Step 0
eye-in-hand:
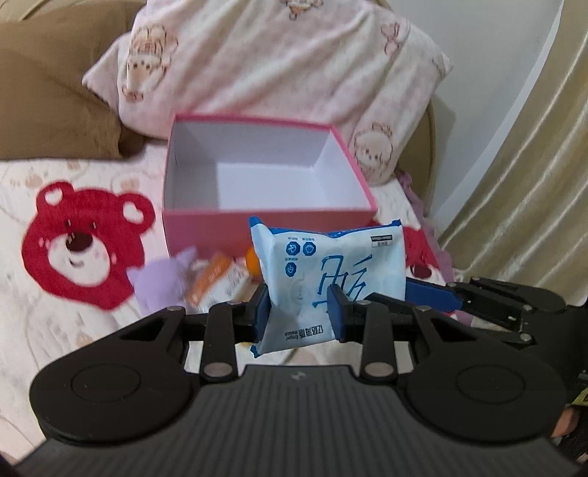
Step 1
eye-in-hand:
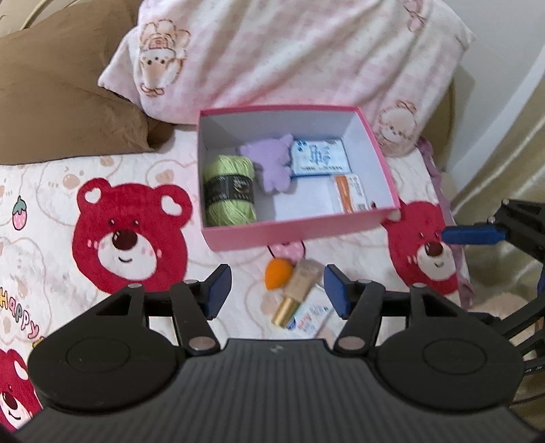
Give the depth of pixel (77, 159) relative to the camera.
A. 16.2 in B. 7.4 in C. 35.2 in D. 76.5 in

A

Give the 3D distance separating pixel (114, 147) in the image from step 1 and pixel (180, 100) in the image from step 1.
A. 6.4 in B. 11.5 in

A

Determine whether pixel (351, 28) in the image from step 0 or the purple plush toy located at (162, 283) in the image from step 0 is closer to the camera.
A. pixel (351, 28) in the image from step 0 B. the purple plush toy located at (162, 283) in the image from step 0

B

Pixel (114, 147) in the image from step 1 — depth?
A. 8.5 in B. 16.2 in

B

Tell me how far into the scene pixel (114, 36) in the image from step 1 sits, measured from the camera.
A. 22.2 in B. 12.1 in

B

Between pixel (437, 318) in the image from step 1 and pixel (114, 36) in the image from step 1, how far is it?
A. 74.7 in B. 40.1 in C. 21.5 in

C

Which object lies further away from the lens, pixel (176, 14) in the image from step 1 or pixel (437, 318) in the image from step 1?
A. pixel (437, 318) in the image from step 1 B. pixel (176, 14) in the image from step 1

B

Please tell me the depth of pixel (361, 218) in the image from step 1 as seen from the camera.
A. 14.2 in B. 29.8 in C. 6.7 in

A

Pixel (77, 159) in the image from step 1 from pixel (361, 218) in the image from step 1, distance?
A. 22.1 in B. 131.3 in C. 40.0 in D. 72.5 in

A

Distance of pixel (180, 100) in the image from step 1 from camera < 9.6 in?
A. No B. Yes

A

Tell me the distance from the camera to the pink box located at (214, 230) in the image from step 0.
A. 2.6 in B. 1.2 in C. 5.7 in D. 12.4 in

D

